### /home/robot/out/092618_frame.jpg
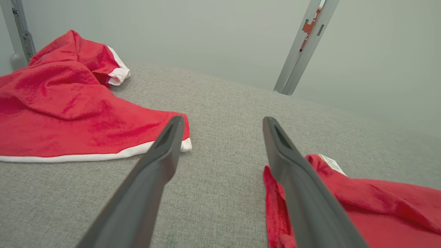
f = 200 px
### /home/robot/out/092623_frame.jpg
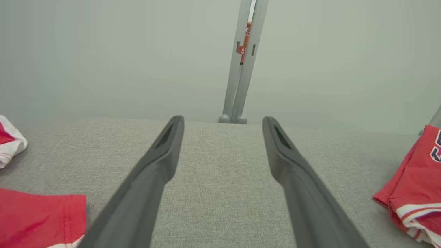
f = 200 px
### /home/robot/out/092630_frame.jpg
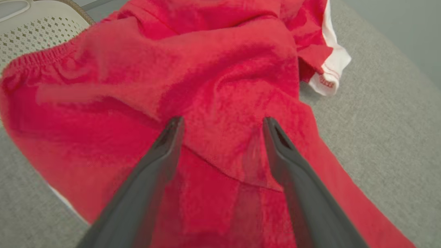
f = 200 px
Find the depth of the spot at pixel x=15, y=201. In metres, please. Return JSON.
{"result_m": 0.093}
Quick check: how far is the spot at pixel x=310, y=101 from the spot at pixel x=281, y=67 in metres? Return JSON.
{"result_m": 0.042}
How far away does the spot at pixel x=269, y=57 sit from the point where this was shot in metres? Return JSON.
{"result_m": 0.111}
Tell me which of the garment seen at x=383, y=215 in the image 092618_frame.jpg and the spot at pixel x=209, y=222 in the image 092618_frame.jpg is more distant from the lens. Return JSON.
{"result": "garment seen at x=383, y=215 in the image 092618_frame.jpg"}
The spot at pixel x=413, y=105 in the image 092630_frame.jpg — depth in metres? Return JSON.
{"result_m": 0.162}
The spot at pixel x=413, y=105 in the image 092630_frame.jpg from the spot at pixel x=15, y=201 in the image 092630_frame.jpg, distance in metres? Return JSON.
{"result_m": 0.277}
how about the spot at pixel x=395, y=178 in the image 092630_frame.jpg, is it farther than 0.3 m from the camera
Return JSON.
{"result": false}
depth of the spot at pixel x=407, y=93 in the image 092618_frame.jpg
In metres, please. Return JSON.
{"result_m": 0.710}
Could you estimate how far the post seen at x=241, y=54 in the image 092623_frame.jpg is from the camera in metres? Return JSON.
{"result_m": 0.643}
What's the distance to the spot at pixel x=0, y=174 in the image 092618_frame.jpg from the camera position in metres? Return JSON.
{"result_m": 0.171}
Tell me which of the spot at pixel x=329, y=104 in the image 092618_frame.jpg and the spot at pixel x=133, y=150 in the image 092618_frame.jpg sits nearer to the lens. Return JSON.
{"result": "spot at pixel x=133, y=150 in the image 092618_frame.jpg"}
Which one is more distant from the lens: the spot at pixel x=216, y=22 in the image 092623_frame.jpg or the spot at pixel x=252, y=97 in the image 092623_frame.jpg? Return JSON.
{"result": "spot at pixel x=252, y=97 in the image 092623_frame.jpg"}
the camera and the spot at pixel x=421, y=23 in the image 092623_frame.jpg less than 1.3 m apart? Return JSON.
{"result": true}
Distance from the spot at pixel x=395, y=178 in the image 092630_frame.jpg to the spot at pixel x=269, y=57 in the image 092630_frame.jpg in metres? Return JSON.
{"result_m": 0.122}
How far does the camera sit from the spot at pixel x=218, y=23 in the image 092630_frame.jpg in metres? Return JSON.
{"result_m": 0.114}
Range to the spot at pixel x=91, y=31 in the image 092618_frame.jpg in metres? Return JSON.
{"result_m": 0.686}
